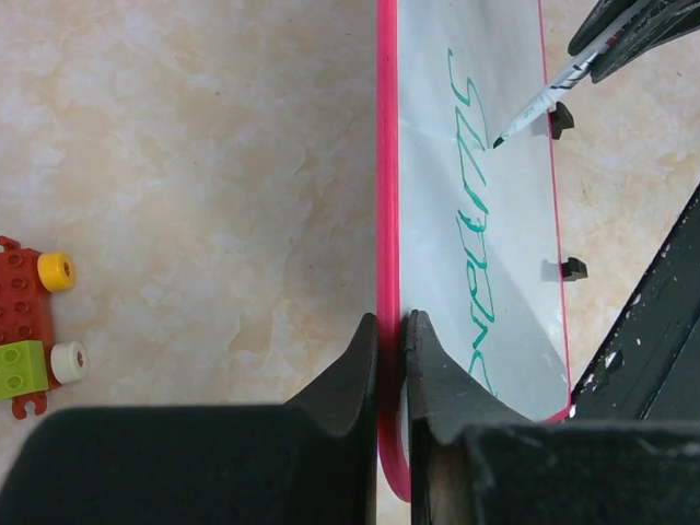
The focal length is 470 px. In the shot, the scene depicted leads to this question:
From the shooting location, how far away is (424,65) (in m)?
0.183

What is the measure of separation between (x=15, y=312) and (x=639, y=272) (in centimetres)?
50.4

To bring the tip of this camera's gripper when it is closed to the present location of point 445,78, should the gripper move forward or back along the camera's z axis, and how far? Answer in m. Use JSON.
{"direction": "forward", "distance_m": 0.052}

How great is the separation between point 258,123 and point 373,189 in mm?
110

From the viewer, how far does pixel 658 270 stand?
431 mm

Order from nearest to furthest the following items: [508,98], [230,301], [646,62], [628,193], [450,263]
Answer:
1. [450,263]
2. [508,98]
3. [230,301]
4. [628,193]
5. [646,62]

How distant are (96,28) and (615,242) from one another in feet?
1.610

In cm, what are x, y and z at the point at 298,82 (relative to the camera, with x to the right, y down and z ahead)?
(-4.4, -15.6, 41.5)

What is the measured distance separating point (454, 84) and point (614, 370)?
1.071 ft

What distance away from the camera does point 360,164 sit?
40.8 centimetres

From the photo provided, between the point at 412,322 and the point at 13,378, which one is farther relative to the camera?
the point at 13,378

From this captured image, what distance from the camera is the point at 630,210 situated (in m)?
0.440

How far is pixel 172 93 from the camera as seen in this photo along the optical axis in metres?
0.398

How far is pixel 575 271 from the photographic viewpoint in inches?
15.17

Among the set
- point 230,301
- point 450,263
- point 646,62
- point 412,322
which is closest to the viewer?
point 412,322

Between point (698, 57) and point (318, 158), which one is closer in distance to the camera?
point (318, 158)

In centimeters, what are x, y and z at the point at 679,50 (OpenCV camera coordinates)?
(36.6, -23.6, 48.6)

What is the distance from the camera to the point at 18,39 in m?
0.390

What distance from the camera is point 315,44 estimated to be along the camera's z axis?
0.424 meters

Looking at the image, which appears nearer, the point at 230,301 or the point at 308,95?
the point at 230,301

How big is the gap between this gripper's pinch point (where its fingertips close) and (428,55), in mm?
110

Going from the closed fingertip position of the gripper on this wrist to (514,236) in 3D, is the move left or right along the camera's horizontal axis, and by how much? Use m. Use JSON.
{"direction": "right", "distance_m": 0.085}

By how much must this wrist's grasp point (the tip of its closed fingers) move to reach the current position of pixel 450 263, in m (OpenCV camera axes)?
(0.024, -0.019, 0.033)

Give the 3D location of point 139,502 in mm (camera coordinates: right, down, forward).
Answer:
(-14, 16, 32)

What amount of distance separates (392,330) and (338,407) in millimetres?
54

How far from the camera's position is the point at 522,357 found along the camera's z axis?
266mm

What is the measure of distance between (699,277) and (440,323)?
413mm
